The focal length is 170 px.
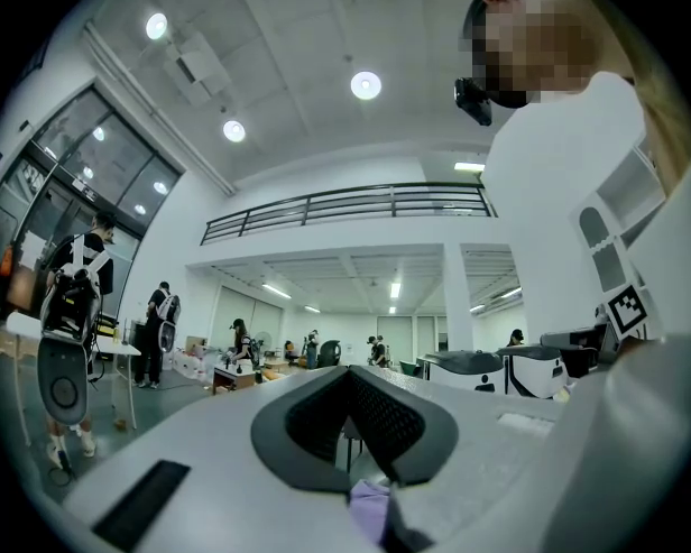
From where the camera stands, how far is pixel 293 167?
13.598 ft

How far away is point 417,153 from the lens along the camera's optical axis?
3383 mm

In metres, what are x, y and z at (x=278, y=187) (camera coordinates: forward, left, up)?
(4.119, 1.784, 2.366)

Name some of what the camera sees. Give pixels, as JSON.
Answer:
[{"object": "purple clothing", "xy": [370, 508]}]

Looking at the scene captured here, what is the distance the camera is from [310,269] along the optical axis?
3.898m

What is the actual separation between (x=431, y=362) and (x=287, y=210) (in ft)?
11.846

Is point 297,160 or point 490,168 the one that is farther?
point 297,160

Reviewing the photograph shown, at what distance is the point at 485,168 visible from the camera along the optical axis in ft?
7.192

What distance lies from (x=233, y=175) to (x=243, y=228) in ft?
8.047

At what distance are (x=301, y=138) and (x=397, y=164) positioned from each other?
2423 mm

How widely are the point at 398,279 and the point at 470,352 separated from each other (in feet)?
10.207

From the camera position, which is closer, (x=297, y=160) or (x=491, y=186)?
(x=491, y=186)

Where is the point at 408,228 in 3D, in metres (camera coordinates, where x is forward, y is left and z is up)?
(2.311, -0.906, 0.698)

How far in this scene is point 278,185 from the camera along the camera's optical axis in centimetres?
416.6

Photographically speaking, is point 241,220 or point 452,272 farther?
point 241,220

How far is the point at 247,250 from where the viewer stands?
307.6 centimetres

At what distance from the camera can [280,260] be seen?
3643 mm

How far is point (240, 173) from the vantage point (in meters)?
4.346
